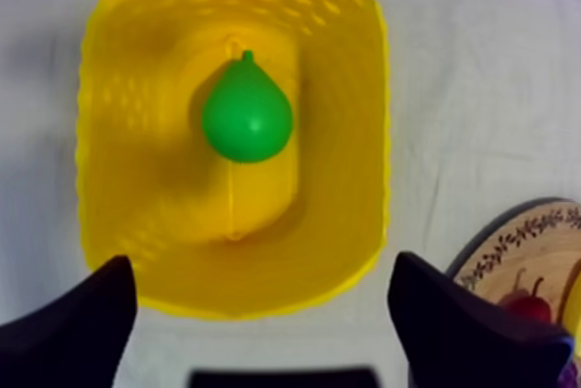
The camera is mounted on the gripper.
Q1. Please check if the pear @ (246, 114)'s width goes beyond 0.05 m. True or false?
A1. True.

